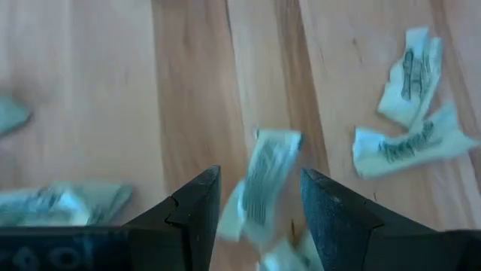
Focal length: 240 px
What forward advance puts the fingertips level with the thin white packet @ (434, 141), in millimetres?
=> 29mm
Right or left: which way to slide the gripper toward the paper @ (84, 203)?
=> Left
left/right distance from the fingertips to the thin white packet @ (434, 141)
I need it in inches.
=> 3.8in right
